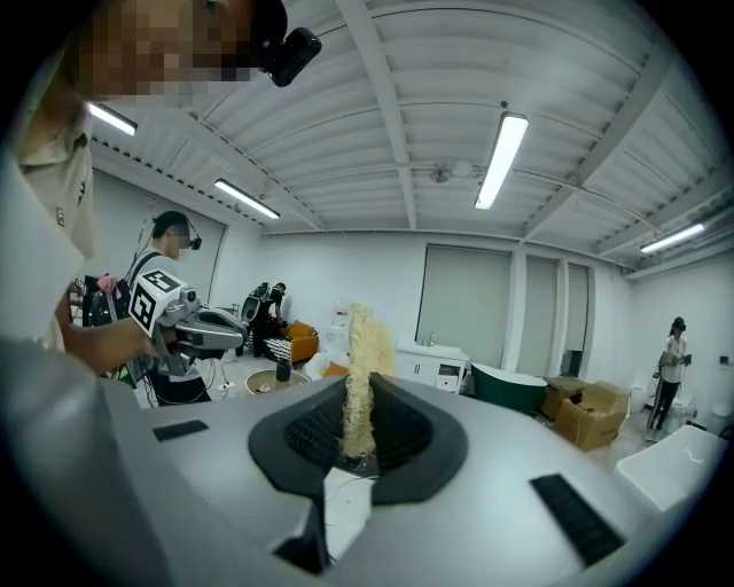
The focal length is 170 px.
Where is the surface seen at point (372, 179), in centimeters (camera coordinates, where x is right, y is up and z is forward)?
(4.6, 148.6, 202.4)

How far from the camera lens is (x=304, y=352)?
305.3 cm

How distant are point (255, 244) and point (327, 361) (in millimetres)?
3549

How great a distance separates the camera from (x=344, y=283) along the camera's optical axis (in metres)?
3.345

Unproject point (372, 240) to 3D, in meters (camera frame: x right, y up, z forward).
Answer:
(0.068, 1.033, 3.289)

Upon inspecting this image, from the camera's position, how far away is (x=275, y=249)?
159.33 inches

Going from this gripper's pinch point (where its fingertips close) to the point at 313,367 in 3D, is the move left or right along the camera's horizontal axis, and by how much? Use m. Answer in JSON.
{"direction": "left", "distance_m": 0.799}

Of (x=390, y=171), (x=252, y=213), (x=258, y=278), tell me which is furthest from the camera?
(x=258, y=278)

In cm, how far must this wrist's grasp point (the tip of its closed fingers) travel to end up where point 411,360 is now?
244.0

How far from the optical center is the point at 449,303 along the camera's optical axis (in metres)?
2.812

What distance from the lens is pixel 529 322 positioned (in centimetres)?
232.8

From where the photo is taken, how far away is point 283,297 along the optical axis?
3.772m

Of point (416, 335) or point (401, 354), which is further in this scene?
point (416, 335)

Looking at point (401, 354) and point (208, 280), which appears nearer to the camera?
point (401, 354)

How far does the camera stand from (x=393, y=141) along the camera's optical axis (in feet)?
4.018

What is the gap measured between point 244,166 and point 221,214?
2068mm

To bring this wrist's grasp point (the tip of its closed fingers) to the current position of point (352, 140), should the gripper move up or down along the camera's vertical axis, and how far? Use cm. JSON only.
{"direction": "up", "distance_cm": 161.3}

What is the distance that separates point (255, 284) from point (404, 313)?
386.8 centimetres

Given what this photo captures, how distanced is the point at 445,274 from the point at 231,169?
12.434 feet

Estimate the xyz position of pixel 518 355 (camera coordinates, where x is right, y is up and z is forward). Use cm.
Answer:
(254.4, -106.4, 229.7)

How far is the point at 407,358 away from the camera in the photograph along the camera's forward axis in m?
2.315

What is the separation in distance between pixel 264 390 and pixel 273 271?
3.421 meters

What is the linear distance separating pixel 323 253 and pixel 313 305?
3.651 ft

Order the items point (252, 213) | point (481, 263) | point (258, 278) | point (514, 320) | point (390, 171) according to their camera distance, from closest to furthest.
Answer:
1. point (390, 171)
2. point (514, 320)
3. point (481, 263)
4. point (252, 213)
5. point (258, 278)

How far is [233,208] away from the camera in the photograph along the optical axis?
3.064 m

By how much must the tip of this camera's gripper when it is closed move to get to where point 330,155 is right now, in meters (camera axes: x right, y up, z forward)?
(-0.425, 1.631, 1.546)

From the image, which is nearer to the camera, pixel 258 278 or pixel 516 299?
pixel 516 299
